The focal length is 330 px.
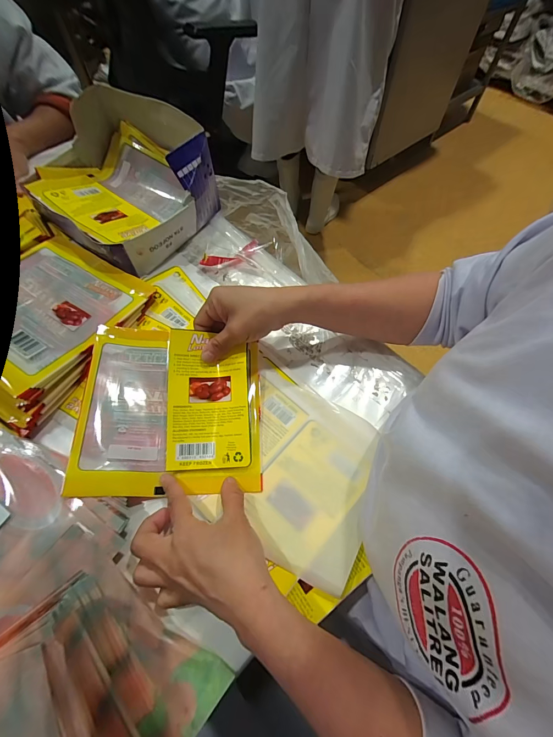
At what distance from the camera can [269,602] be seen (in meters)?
0.22

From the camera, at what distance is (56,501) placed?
28.1 centimetres

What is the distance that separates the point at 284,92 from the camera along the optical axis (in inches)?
35.46

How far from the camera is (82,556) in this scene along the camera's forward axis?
267 mm

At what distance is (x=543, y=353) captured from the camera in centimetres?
18.2

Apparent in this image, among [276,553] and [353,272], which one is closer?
[276,553]

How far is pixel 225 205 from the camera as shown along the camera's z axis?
0.65m

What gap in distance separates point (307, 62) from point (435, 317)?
0.91m

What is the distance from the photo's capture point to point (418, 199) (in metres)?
1.60

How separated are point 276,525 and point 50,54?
0.84m

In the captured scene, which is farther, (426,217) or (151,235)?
(426,217)

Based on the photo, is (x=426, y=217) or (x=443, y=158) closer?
(x=426, y=217)

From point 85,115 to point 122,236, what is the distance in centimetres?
19.0

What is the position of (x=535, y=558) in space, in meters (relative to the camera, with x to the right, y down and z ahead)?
(0.108, 0.079, 0.136)

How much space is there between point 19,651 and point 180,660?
11.4cm

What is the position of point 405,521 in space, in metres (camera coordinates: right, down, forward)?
(0.085, 0.100, 0.214)

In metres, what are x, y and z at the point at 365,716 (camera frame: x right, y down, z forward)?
(0.055, 0.215, 0.201)

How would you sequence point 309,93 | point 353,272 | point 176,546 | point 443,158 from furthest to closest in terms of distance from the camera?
point 443,158
point 353,272
point 309,93
point 176,546

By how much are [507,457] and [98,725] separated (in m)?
0.28

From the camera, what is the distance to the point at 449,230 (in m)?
1.55

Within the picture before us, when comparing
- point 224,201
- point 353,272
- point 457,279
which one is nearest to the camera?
point 457,279

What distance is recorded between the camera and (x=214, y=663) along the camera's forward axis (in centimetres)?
25.5

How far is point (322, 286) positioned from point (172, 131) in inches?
12.88
